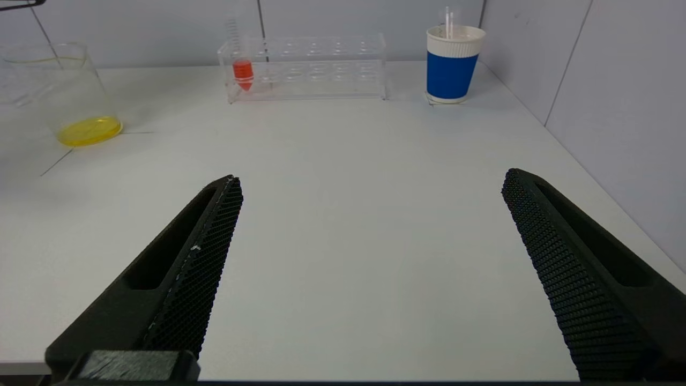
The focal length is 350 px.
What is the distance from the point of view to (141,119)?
487 millimetres

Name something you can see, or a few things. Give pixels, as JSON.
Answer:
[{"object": "beaker", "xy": [64, 96]}]

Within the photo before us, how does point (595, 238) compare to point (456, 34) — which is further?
point (456, 34)

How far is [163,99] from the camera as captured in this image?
0.540m

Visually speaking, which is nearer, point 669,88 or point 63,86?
point 669,88

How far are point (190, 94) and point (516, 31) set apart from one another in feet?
1.669

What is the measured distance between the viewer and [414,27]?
63.5 cm

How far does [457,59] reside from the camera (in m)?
0.455

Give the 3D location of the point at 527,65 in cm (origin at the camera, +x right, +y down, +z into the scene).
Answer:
(25.4, -18.6, 48.6)

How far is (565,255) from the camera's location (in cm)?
8.8

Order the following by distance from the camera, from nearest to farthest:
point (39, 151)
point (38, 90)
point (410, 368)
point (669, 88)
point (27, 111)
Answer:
point (410, 368)
point (669, 88)
point (38, 90)
point (39, 151)
point (27, 111)

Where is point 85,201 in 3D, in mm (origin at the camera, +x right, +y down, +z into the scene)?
(-261, 4, 347)

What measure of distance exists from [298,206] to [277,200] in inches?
0.90

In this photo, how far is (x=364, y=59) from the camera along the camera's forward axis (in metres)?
0.661

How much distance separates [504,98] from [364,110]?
21.3 centimetres

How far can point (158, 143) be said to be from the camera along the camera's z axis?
0.432 metres

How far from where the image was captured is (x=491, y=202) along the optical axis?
0.334 meters

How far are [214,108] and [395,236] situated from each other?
1.169 ft
